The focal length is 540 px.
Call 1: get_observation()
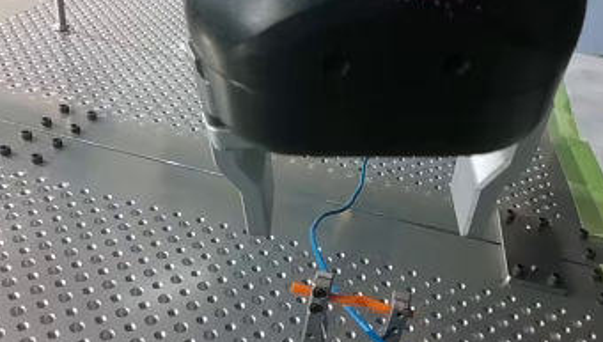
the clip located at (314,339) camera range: 18 cm
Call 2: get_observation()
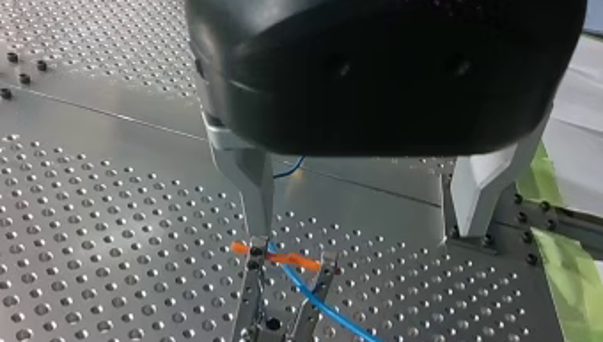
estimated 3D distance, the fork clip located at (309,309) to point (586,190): 50 cm
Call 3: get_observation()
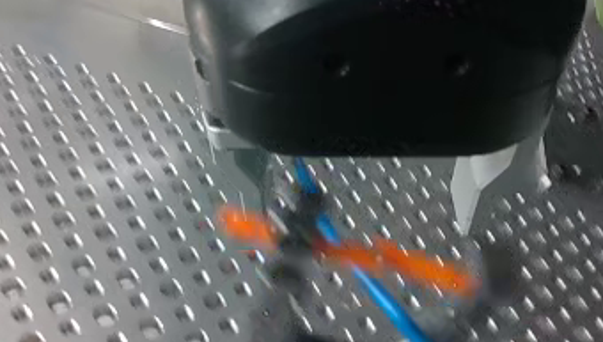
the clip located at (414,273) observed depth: 27 cm
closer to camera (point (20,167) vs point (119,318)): Point (119,318)
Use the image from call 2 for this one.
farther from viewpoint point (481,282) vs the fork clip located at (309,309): Point (481,282)
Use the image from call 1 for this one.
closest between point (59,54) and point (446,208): Point (446,208)
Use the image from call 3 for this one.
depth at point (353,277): 26 cm
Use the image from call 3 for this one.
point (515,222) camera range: 31 cm
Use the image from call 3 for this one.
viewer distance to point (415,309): 26 cm
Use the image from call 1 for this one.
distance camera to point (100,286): 37 cm
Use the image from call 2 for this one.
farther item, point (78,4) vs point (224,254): Point (78,4)
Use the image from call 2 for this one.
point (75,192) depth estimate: 43 cm
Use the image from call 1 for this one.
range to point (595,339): 39 cm
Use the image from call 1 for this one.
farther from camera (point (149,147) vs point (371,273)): Point (149,147)
